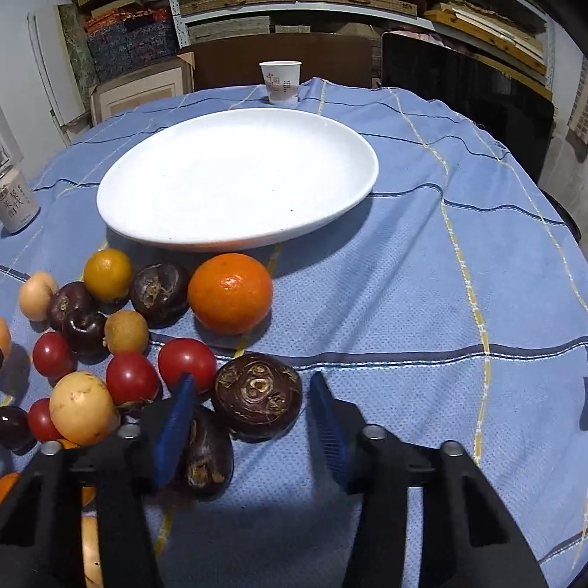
> In the displayed image, does the white plate at pixel (228, 180) lie down or up relative to the orange fruit at pixel (230, 288)?
up
> Is the orange fruit at pixel (230, 288) narrow enough to fit between fingers that open to 92 millimetres?
yes
> With the gripper fingers opening to 20 millimetres, is the dark chestnut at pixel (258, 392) narrow enough to fit between them?
no
> Which way, closer to the camera or farther from it, must the orange fruit at pixel (230, 288) be carried to arrive at the white plate at pixel (228, 180)?
farther
